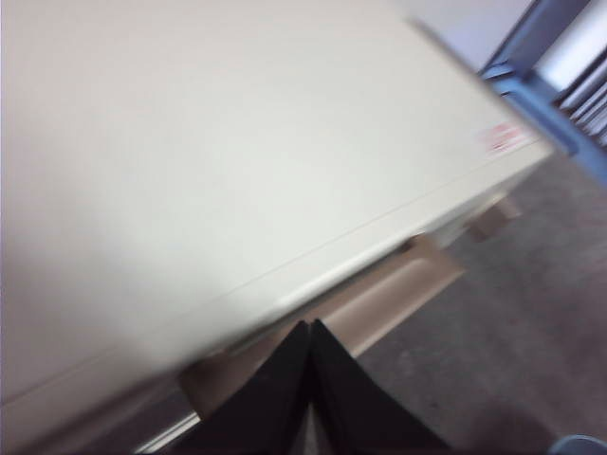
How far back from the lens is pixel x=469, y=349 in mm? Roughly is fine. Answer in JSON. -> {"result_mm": 437}
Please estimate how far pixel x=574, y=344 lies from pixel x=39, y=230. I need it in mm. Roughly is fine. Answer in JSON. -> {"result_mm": 552}
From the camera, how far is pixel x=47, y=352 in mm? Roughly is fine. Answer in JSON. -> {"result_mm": 111}
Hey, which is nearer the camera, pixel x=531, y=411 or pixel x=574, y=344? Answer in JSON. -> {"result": "pixel x=531, y=411"}
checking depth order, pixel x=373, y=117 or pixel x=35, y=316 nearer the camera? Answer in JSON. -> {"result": "pixel x=35, y=316"}
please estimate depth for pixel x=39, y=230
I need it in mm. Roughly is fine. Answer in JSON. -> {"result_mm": 129}
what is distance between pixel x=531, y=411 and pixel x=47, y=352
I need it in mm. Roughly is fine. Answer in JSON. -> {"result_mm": 443}
